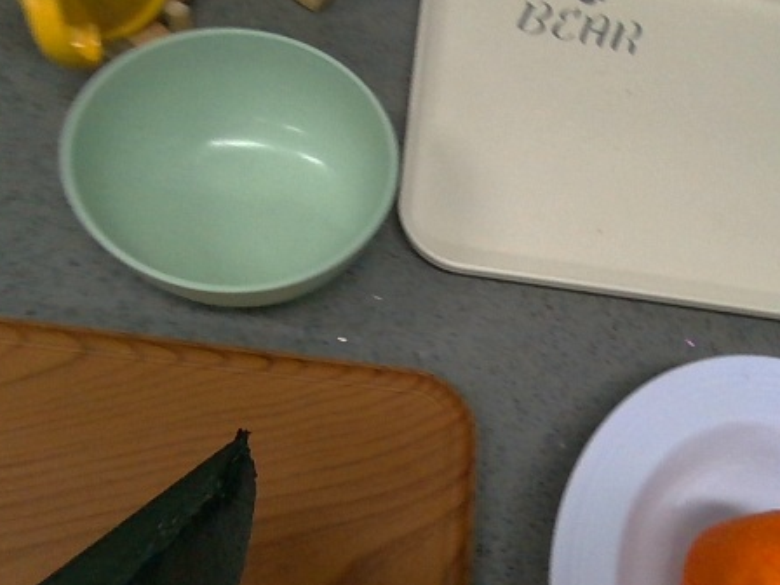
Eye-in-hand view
[INFO] forward reach from the fingertips to the wooden board @ [54, 427]: 14.2 centimetres.
[INFO] the plate @ [732, 436] z distance from camera: 32.5 centimetres.
